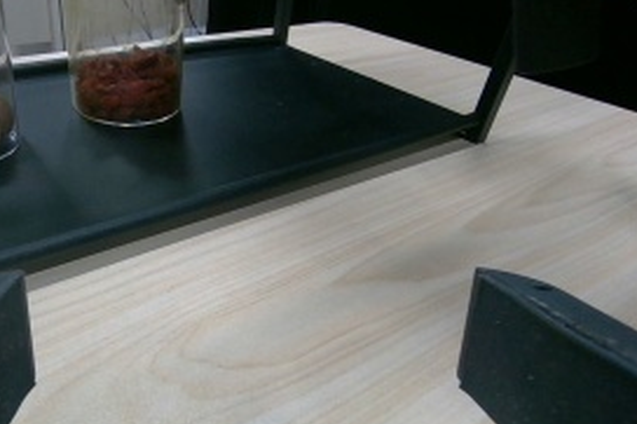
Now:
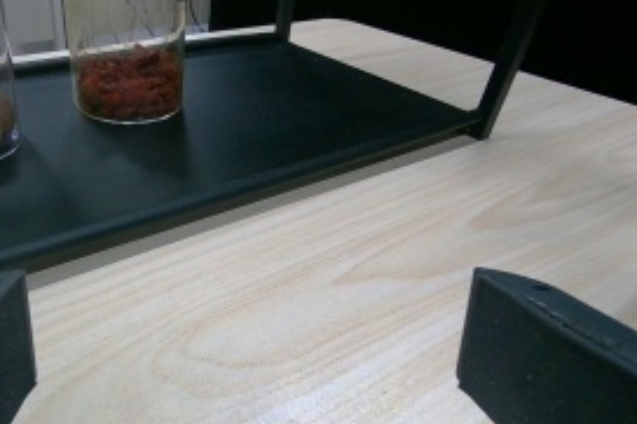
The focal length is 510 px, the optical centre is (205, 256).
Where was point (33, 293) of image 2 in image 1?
[33, 294]
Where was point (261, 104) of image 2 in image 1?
[259, 106]
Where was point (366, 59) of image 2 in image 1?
[363, 63]
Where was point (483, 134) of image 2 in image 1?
[479, 138]
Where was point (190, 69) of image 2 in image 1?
[189, 71]
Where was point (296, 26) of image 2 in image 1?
[294, 29]
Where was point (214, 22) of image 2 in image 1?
[212, 24]
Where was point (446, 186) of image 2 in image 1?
[443, 189]
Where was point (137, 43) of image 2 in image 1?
[135, 45]
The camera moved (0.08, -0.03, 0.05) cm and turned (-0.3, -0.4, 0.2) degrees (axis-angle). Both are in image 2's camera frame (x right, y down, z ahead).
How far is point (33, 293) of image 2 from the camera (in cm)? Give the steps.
In image 1: (33, 294)
Lens distortion: small
With the camera's turn undone = (33, 294) rotated by (0.3, 0.4, -0.2) degrees = (37, 292)
Shift in x = 37 - 33 = 4 px, too small to triangulate
Depth ≈ 18.5 cm
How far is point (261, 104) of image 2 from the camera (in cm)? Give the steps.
In image 1: (259, 106)
Lens distortion: small
With the camera's turn undone = (259, 106) rotated by (0.3, 0.4, -0.2) degrees = (262, 103)
Shift in x = 262 - 261 = 1 px, too small to triangulate
Depth ≈ 32.4 cm
